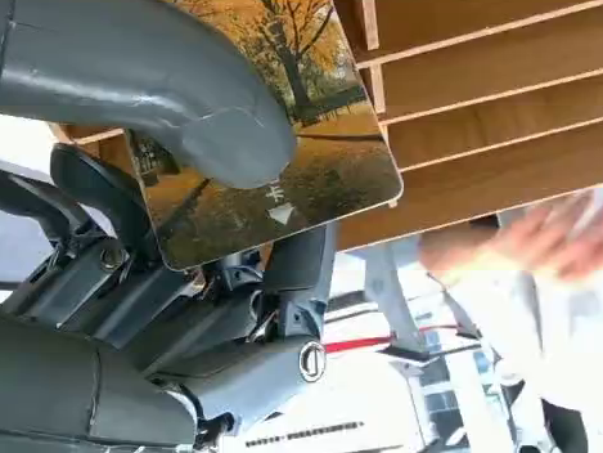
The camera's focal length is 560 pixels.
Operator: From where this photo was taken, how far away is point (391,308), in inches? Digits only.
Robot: 135.5
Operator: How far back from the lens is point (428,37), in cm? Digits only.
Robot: 14.9
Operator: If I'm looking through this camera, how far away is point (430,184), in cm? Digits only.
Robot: 21.3
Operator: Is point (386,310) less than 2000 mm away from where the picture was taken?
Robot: no
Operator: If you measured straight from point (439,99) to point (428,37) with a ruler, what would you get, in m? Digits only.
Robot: 0.025
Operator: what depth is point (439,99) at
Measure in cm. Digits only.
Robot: 17.0
